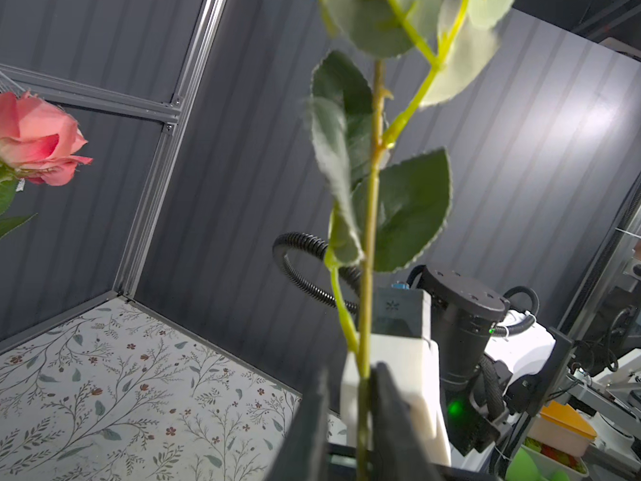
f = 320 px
In which direction and by how much should the end effector translate sideways to align with the stem at column 362, row 447? Answer: 0.3 centimetres to the right
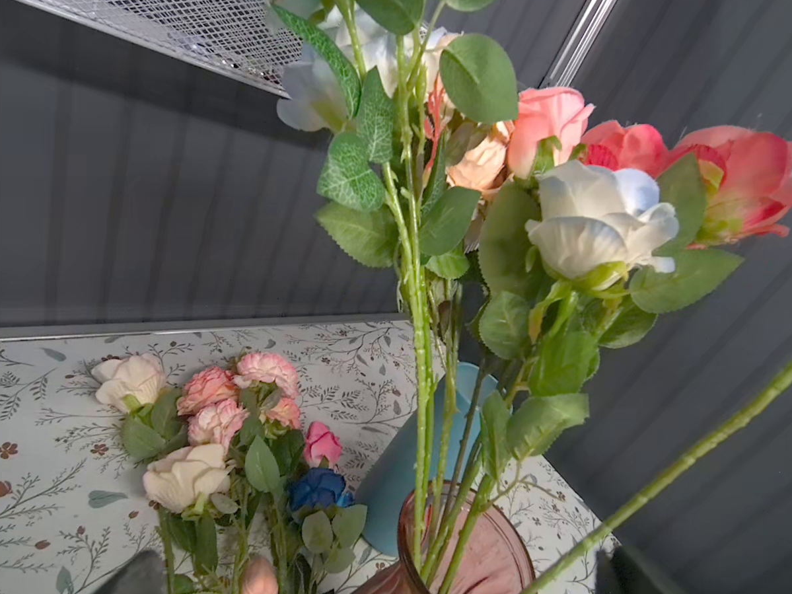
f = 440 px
In which direction and by how much should the end effector translate sideways to align with the pink flower at column 556, row 110? Answer: 10.2 centimetres to the right
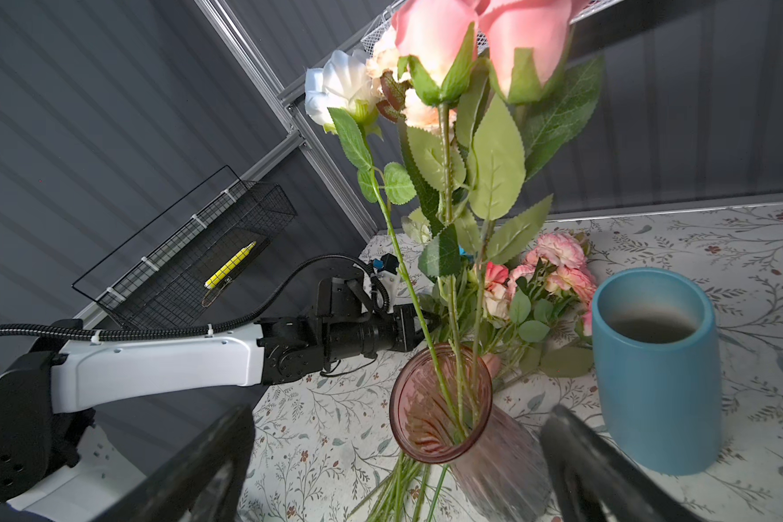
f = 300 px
In which direction and by how much should the end effector translate sideways to align with the vase? Answer: 9.2 centimetres to the right
